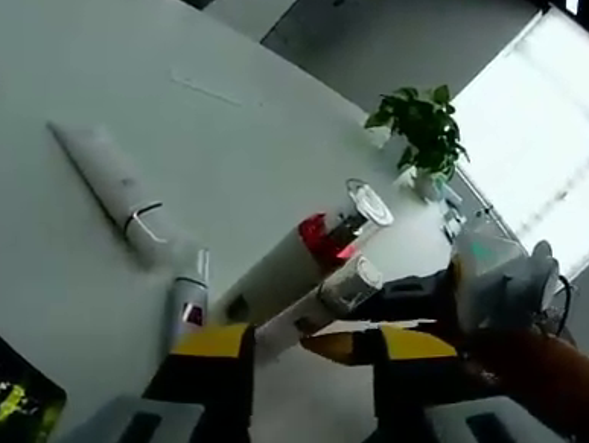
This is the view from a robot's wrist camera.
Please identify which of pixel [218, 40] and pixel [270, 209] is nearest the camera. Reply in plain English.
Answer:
Pixel [270, 209] sits closer.
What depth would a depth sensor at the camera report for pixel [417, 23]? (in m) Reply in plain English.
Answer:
I'd say 2.56 m.
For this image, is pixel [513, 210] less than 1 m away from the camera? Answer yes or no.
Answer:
no
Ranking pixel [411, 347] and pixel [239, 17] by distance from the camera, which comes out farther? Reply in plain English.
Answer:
Pixel [239, 17], it's more distant.
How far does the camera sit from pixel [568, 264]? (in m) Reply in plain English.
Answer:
Its depth is about 1.75 m.
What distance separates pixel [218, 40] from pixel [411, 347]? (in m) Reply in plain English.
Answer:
I get 0.93 m.
